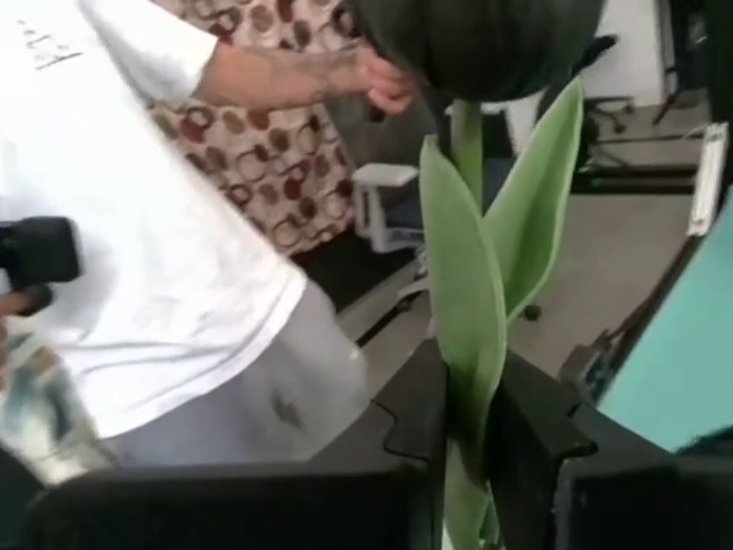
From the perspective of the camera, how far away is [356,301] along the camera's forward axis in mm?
2416

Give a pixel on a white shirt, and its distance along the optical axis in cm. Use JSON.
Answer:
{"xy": [125, 229], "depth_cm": 60.0}

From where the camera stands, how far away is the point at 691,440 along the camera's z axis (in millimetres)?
383

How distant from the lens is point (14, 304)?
1.489 ft

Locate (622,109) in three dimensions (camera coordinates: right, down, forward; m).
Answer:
(1.879, -1.221, 3.444)

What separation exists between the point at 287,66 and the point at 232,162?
131.0 cm

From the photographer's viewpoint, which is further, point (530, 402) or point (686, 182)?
point (686, 182)

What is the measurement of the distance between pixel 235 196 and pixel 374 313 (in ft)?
2.73

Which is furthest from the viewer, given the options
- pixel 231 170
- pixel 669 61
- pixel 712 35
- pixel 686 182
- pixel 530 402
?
pixel 669 61

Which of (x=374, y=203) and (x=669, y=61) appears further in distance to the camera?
(x=669, y=61)

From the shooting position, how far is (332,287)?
2316 mm

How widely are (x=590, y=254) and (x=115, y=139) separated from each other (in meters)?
2.00

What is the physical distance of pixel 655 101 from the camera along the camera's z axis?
3.25m

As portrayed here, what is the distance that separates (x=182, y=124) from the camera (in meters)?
1.86

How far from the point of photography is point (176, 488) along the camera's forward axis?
36 mm

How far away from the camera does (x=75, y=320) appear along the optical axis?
0.59 m

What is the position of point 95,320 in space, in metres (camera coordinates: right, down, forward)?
(-0.306, 0.051, 0.601)

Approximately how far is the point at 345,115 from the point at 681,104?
245.9 centimetres

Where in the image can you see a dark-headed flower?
[475,38]
